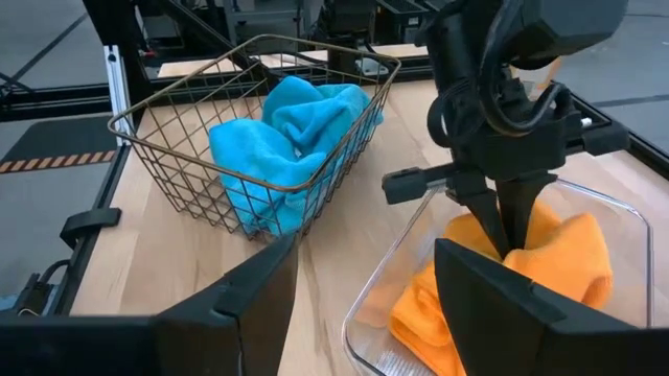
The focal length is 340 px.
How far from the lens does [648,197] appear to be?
0.42 metres

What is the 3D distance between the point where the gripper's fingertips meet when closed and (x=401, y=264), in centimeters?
25.6

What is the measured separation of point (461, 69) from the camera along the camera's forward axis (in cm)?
24.8

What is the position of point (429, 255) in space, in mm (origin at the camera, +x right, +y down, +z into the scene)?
(98, 70, 360)

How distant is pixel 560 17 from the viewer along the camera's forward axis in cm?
17.9

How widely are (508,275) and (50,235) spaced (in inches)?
73.90

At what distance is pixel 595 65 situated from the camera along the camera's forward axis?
2638 millimetres

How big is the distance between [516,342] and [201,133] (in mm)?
535

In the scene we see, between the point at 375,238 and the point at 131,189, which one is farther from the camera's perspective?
the point at 131,189

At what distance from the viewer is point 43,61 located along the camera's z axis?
8.909 ft

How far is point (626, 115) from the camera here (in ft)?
6.89

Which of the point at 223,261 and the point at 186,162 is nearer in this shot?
the point at 223,261

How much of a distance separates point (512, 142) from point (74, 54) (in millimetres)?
3621

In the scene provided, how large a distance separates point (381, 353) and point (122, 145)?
0.47 meters

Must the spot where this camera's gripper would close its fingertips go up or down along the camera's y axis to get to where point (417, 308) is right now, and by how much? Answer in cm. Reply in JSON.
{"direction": "down", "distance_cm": 7.9}

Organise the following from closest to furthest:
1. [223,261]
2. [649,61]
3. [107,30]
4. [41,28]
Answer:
[223,261] → [107,30] → [649,61] → [41,28]

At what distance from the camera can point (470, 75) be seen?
9.64 inches

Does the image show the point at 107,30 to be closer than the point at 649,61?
Yes

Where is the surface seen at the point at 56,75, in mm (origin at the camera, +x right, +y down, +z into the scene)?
(-2100, -857, 2512)

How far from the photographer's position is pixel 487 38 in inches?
8.50

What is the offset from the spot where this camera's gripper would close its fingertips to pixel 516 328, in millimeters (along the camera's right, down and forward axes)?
(24, 8, -44)

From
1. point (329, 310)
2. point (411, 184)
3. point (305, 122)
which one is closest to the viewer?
point (411, 184)

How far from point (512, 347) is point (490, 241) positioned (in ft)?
0.76

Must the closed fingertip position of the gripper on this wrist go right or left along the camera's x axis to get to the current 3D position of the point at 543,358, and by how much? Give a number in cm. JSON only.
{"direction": "right", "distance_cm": 2.5}

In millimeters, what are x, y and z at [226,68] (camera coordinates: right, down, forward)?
(-217, -239, 662)

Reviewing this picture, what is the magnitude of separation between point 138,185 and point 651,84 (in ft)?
10.72

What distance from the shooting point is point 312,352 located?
287 millimetres
